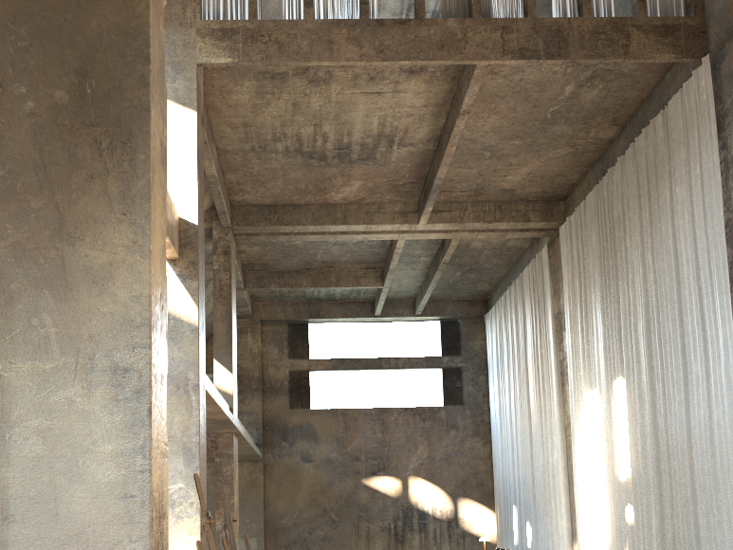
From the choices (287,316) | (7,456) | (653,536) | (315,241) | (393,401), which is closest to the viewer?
(7,456)

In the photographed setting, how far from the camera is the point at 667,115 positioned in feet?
49.7

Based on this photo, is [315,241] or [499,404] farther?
[499,404]

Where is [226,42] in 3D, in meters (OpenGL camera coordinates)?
(-2.17, 3.53, -13.60)

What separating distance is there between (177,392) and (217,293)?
809 cm

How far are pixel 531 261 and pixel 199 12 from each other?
41.3 feet

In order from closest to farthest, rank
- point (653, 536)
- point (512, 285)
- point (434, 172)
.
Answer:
point (653, 536) → point (434, 172) → point (512, 285)

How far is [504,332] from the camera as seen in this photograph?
2624cm

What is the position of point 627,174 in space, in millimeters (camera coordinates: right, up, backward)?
(4999, 1861, -16799)

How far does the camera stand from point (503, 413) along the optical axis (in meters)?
26.4

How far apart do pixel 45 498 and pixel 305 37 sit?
10.1 meters

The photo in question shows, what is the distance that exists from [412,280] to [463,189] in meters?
7.45

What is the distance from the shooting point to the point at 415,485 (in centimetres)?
2820

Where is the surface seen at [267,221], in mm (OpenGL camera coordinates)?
(-2381, 1260, -20543)

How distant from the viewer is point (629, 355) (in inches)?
643

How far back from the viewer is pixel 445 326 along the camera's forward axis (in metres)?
29.9

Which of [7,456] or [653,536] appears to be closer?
[7,456]

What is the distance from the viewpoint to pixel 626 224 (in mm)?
16665

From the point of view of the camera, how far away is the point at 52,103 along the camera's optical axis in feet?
18.7

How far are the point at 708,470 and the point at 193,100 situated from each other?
9776 millimetres

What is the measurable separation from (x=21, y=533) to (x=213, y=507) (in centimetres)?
2336

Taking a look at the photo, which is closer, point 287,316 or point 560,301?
point 560,301

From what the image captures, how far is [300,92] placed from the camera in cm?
1565
